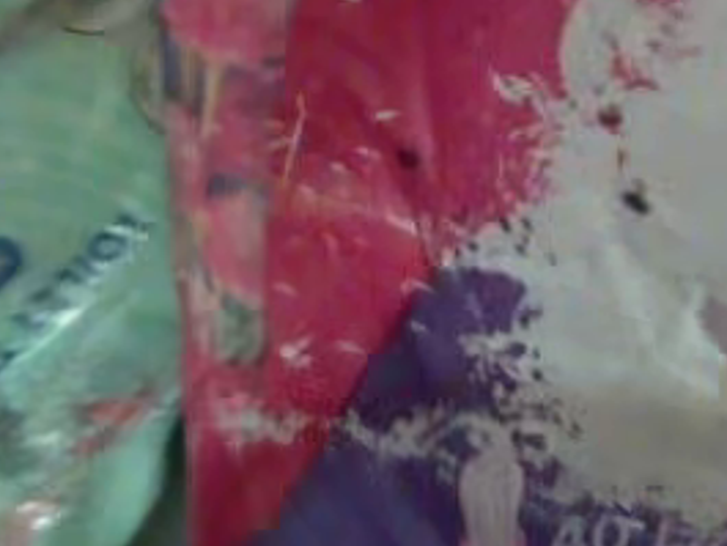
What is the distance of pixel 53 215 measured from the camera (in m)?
0.10

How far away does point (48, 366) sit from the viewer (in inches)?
4.25

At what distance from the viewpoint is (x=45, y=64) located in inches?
3.98

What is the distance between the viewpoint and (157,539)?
0.15 m

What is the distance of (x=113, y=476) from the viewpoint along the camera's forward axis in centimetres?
12.3

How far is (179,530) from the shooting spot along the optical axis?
149 mm

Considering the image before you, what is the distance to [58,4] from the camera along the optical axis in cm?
10.1

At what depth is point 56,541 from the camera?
12.6 centimetres
